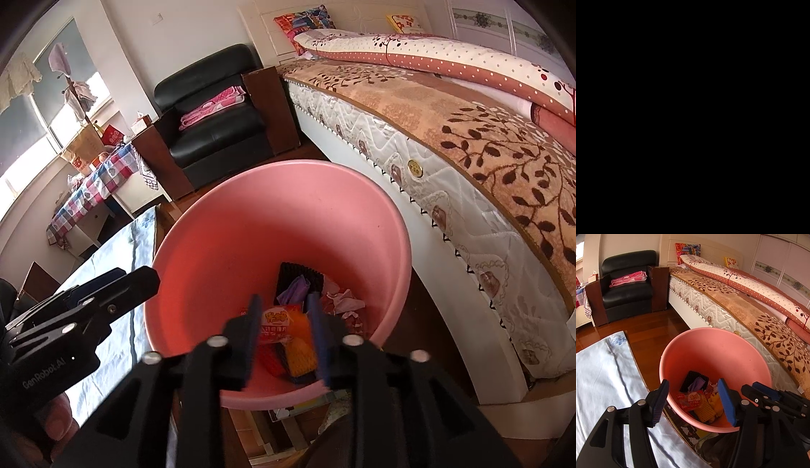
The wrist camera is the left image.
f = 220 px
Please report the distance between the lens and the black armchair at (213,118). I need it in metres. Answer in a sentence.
Relative to the camera, the black armchair at (213,118) sits at a depth of 1.095 m.
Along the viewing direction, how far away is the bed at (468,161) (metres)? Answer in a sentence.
The bed at (468,161) appears at a camera distance of 0.211 m.
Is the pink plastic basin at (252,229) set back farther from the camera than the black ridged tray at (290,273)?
Nope.
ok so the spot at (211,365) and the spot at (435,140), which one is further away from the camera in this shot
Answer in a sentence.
Depth comparison of the spot at (211,365) and the spot at (435,140): the farther is the spot at (435,140).
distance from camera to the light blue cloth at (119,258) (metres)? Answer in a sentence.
The camera is separated from the light blue cloth at (119,258) by 0.277 m.
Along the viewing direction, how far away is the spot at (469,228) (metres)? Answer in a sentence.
From where the picture was taken, the spot at (469,228) is about 0.266 m away.
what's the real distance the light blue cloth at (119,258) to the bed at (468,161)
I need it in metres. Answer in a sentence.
The Euclidean distance from the light blue cloth at (119,258) to the bed at (468,161) measures 0.535 m.
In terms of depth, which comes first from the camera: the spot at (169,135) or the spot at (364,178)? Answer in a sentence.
In this photo, of the spot at (169,135) and the spot at (364,178), the one closer to the camera is the spot at (364,178).
